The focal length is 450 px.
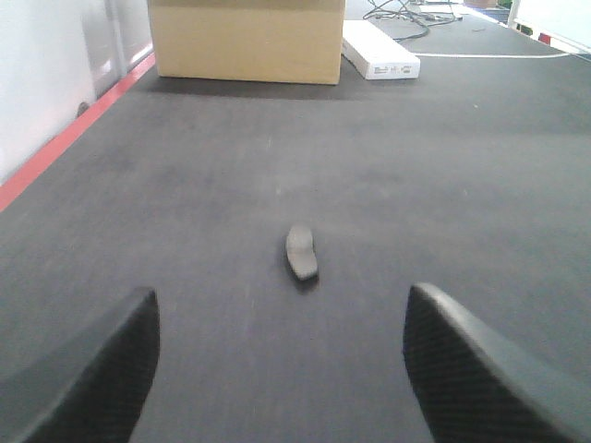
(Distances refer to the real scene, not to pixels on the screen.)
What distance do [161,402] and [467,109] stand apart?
0.874 meters

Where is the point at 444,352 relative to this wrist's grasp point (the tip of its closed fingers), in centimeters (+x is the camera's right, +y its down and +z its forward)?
(3.4, 0.2, -2.3)

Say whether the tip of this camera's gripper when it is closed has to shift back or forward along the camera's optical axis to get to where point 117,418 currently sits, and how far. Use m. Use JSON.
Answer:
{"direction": "back", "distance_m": 0.027}

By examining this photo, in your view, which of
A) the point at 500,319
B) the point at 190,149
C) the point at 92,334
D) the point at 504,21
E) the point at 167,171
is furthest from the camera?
the point at 504,21

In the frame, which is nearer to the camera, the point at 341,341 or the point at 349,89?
the point at 341,341

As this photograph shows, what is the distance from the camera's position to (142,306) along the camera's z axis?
0.105 m

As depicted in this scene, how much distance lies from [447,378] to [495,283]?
45.1 cm

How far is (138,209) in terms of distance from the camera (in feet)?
2.015

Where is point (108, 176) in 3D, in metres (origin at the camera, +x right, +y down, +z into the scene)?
(-0.267, -0.037, 0.695)

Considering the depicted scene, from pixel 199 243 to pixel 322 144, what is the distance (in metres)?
0.350

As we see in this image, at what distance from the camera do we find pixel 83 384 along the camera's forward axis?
0.254 feet

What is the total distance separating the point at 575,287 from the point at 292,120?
576mm

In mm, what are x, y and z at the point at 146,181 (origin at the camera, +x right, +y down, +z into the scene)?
(-207, -30, 686)

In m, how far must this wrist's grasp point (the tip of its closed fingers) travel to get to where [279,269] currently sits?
0.396

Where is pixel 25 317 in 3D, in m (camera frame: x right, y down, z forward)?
(-0.249, 0.112, 0.443)

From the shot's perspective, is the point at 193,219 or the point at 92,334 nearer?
the point at 92,334

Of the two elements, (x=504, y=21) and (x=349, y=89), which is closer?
(x=349, y=89)

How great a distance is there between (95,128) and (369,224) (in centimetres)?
55.9

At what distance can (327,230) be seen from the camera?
58.3 cm

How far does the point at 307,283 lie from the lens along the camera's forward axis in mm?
492

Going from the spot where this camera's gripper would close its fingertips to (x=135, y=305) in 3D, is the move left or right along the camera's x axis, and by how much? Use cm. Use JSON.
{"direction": "left", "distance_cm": 3.4}

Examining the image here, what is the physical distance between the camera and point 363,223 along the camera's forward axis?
23.52 inches

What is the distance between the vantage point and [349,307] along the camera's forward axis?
1.520ft

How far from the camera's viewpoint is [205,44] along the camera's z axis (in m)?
1.095

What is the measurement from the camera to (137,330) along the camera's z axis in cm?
10.3

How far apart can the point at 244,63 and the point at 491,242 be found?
75.5cm

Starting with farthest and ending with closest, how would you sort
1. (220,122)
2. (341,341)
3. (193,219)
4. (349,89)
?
(349,89) → (220,122) → (193,219) → (341,341)
